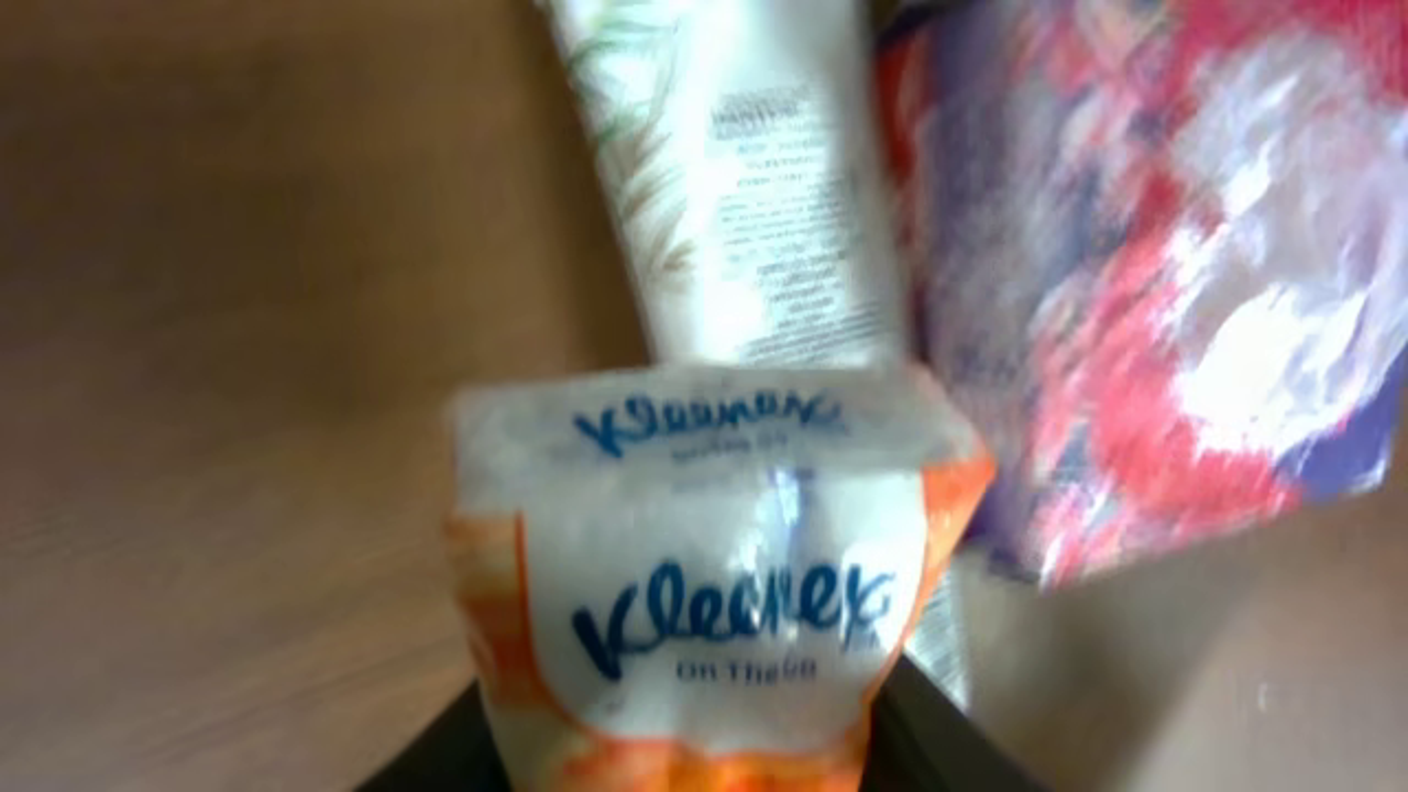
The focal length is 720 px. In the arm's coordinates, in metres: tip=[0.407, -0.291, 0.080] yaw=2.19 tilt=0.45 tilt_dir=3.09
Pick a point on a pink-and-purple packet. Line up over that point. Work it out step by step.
Pink-and-purple packet: pixel (1151, 144)
Going straight down, the gripper lands at: (701, 650)
Offset right in the image ≈ 0.097 m
Offset up in the image ≈ 0.079 m
Image right, in the arm's axes = (cos(yaw), sin(yaw)) = (cos(2.19), sin(2.19)) = (-0.580, 0.814)
Image up, in the arm's axes = (-sin(yaw), cos(yaw)) = (-0.814, -0.580)
Move = offset right × image right + offset up × image up = 0.097 × (-0.580, 0.814) + 0.079 × (-0.814, -0.580) = (-0.121, 0.033) m
Target = tip + move = (0.407, -0.291) + (-0.121, 0.033) = (0.286, -0.258) m
Length of the move = √((-0.121)² + 0.033²) = 0.125 m
Lined up already (within 0.02 m)? 0.125 ≥ 0.02, so no
